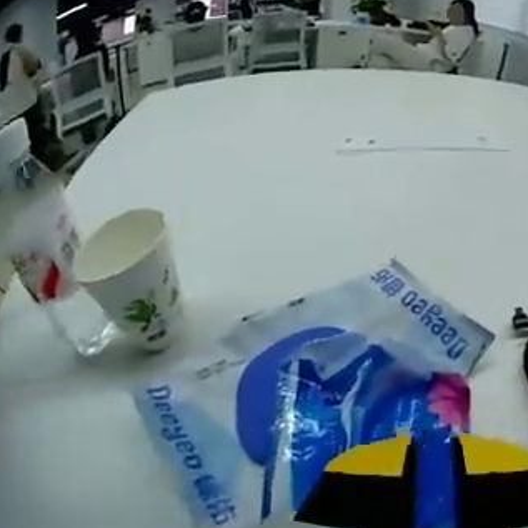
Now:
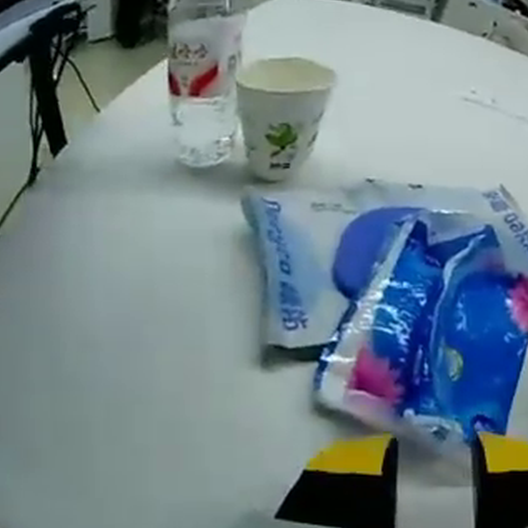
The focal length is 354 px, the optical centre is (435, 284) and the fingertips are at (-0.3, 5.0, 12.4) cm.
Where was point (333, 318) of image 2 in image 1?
[257, 493]
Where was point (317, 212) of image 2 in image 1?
[205, 379]
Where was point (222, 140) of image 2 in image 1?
[98, 324]
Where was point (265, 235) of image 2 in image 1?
[161, 436]
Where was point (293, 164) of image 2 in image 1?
[169, 326]
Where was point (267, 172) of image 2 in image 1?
[148, 344]
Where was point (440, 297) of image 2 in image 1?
[347, 444]
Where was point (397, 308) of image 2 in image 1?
[312, 463]
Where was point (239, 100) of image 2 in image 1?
[88, 291]
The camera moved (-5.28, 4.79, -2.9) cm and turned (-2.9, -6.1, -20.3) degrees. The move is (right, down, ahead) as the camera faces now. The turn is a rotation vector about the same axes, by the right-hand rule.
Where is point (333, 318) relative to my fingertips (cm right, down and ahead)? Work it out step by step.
In image 1: (257, 493)
Lens distortion: too large to triangulate
Estimated depth ≈ 19.0 cm
Right of the camera = (x - centre x) * depth / focal length = (333 - 435) * 19.0 / 354 = -5.5 cm
Down from the camera = (y - centre y) * depth / focal length = (318 - 284) * 19.0 / 354 = 1.8 cm
From the fingertips = (right, down, depth) - fingertips = (-5.5, 1.8, 19.0) - (-0.3, 5.0, 12.4) = (-5.2, -3.2, 6.6) cm
Would the fingertips close on that exact spot? no
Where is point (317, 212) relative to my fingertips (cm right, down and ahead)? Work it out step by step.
In image 1: (205, 379)
Lens distortion: too large to triangulate
Estimated depth ≈ 22.2 cm
Right of the camera ≈ -7.8 cm
Down from the camera ≈ -4.8 cm
From the fingertips = (right, down, depth) - fingertips = (-7.8, -4.8, 22.2) - (-0.3, 5.0, 12.4) = (-7.5, -9.8, 9.8) cm
Would the fingertips close on that exact spot? no
